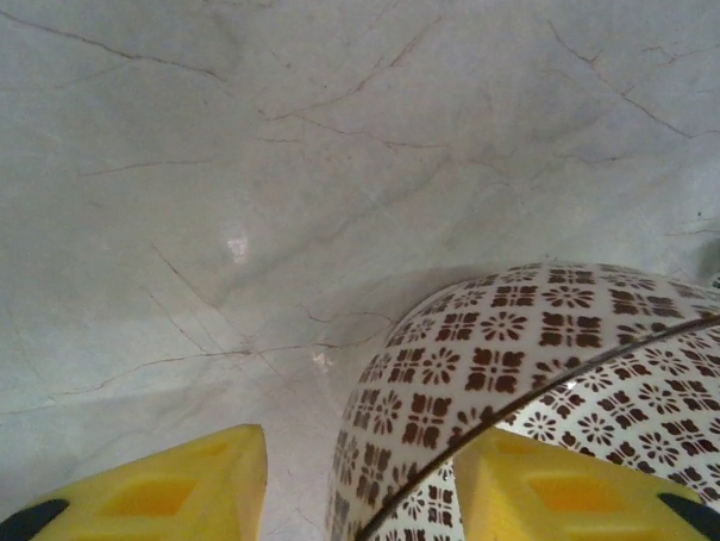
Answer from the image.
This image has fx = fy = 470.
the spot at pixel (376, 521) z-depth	0.067 m
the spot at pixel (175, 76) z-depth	0.082 m
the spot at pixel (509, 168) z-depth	0.114 m
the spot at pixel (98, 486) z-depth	0.066 m
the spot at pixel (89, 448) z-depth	0.120 m
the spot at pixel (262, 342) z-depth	0.119 m
